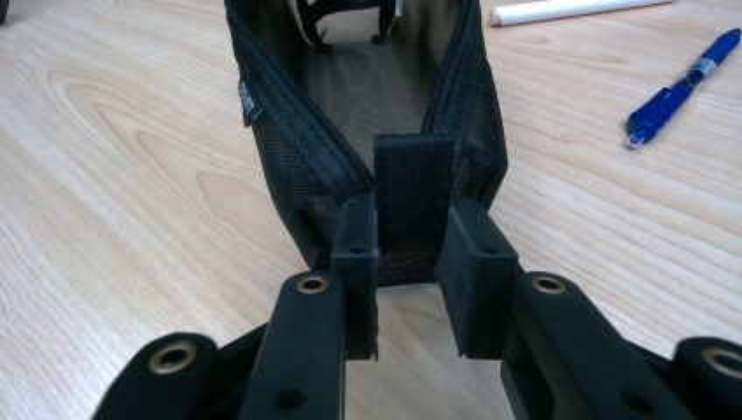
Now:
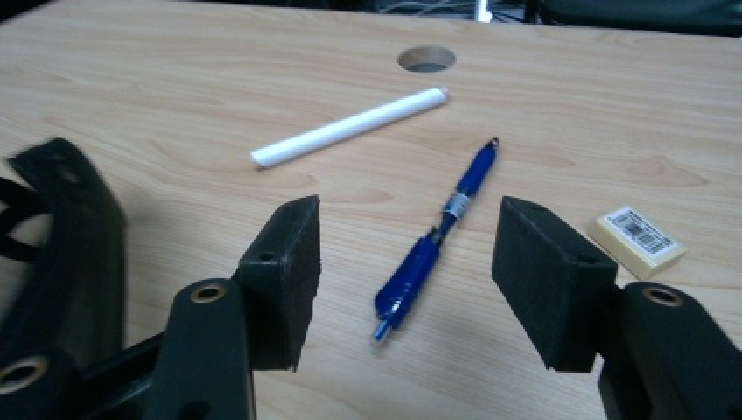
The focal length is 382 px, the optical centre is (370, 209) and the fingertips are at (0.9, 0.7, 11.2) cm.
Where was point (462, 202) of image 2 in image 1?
[710, 66]
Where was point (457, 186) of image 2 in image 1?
[703, 55]
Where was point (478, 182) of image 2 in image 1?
[723, 56]
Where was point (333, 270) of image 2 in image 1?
[579, 100]
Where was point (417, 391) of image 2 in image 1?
[670, 183]
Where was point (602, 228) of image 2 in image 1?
out of view
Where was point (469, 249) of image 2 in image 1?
[710, 105]
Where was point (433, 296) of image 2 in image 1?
[678, 130]
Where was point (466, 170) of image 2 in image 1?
[707, 48]
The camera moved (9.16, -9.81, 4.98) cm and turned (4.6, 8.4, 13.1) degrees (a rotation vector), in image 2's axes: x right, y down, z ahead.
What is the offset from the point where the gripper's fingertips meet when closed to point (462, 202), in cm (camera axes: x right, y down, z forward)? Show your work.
In image 1: (710, 66)
Lens distortion: small
With the camera's turn undone = (710, 66) rotated by (-4.6, -8.4, -13.1) degrees = (582, 55)
Parallax in y = 55 - 202 = -147 px
Pixels from centre = 55 - 209 = -154 px
Depth = (focal length * move down - pixels from centre * move ahead) / parallax = (382 * (-9.81) - (-154) * 4.98) / (-147) = (-3747.42 - (-766.92)) / (-147) = -2980.5 / (-147) = 20.3 cm
Right of the camera = (x - centre x) * depth / focal length = (462 - 370) * 20.3 / 382 = 4.9 cm
Down from the camera = (y - centre y) * depth / focal length = (202 - 209) * 20.3 / 382 = -0.4 cm
From the fingertips = (right, down, depth) - fingertips = (4.9, -0.4, 20.3) - (0.9, 0.7, 11.2) = (4.0, -1.1, 9.1) cm
Between the fingers? no
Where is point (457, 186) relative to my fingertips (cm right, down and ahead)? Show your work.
In image 1: (703, 55)
Lens distortion: small
With the camera's turn undone = (703, 55) rotated by (-4.6, -8.4, -13.1) degrees = (574, 47)
Parallax in y = 47 - 186 = -139 px
Pixels from centre = 47 - 209 = -162 px
Depth = (focal length * move down - pixels from centre * move ahead) / parallax = (382 * (-9.81) - (-162) * 4.98) / (-139) = (-3747.42 - (-806.76)) / (-139) = -2940.66 / (-139) = 21.2 cm
Right of the camera = (x - centre x) * depth / focal length = (457 - 370) * 21.2 / 382 = 4.8 cm
Down from the camera = (y - centre y) * depth / focal length = (186 - 209) * 21.2 / 382 = -1.3 cm
From the fingertips = (right, down, depth) - fingertips = (4.8, -1.3, 21.2) - (0.9, 0.7, 11.2) = (3.9, -2.0, 10.0) cm
Between the fingers? no
